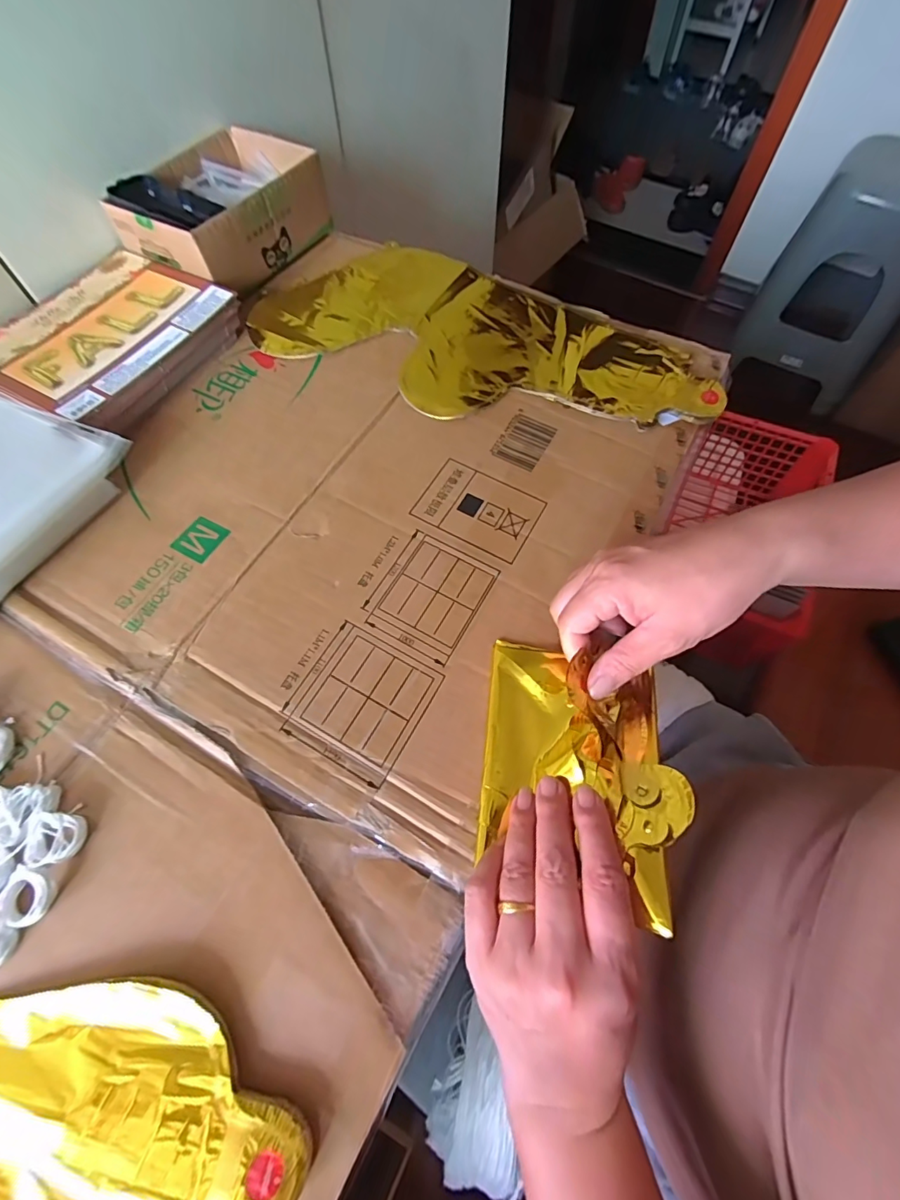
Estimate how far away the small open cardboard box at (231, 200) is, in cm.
49.8
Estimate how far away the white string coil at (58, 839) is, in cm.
27.1
